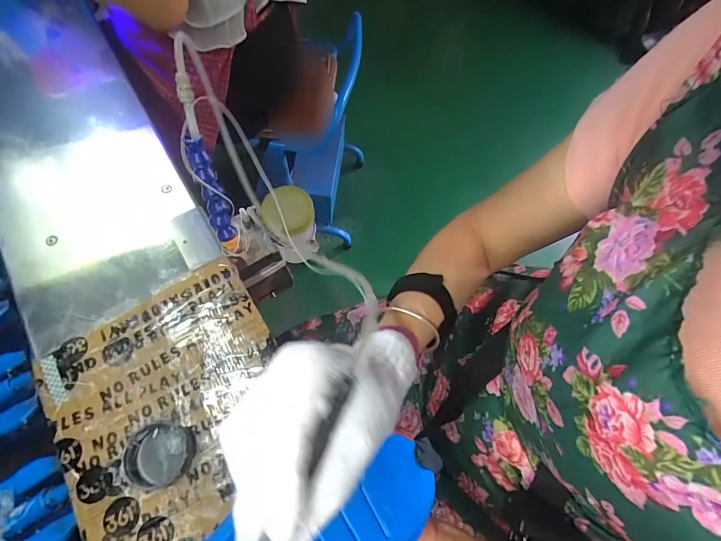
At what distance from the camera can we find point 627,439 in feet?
0.628

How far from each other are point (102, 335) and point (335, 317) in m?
0.318

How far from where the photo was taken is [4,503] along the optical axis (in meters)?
0.403

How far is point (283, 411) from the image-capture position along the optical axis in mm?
208

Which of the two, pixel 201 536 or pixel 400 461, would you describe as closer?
pixel 400 461

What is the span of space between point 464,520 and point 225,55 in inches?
33.28

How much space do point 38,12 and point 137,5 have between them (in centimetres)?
78.3

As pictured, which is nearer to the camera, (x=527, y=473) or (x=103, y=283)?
(x=527, y=473)

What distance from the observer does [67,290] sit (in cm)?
45.8

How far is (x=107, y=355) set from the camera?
43.4 centimetres

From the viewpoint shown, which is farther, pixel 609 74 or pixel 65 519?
pixel 609 74

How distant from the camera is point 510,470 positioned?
0.368 metres

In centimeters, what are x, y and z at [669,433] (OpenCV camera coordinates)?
(14.0, 7.4, 17.2)

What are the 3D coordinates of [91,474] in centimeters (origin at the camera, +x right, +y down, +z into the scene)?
(-27.4, 20.7, 38.5)

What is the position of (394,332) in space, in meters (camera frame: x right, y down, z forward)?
(0.026, 0.049, 0.296)

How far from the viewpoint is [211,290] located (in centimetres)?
46.5

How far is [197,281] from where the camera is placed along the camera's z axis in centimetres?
46.7

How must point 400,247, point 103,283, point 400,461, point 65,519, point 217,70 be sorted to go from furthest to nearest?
point 400,247 > point 217,70 > point 103,283 > point 65,519 > point 400,461

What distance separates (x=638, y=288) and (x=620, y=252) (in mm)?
32

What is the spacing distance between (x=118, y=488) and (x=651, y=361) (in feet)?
1.532

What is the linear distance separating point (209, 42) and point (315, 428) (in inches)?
31.10

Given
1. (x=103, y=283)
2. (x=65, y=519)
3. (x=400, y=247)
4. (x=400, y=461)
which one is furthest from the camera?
(x=400, y=247)

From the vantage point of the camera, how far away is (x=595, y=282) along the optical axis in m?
0.238
